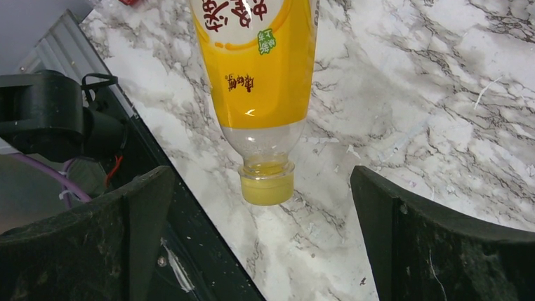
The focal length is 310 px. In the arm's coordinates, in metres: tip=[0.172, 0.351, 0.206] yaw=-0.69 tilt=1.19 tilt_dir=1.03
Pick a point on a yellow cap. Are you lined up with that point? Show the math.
Yellow cap: at (266, 191)
Spot straight below the gripper: (264, 174)
Error right in the picture ≈ -0.001 m
Error up in the picture ≈ -0.008 m
Picture right, in the arm's axes = (cos(yaw), sin(yaw)) = (cos(-0.69), sin(-0.69)) = (0.771, -0.637)
Picture up, in the arm's axes = (-sin(yaw), cos(yaw)) = (0.637, 0.771)
Move = error right · picture right + error up · picture up = -0.001 · (0.771, -0.637) + (-0.008) · (0.637, 0.771) = (-0.006, -0.006) m
Target = tip + move = (0.172, 0.351) + (-0.006, -0.006) = (0.166, 0.345) m
Distance to move = √((-0.006)² + (-0.006)²) = 0.008 m
Lined up (within 0.02 m)? 0.008 < 0.02, so yes
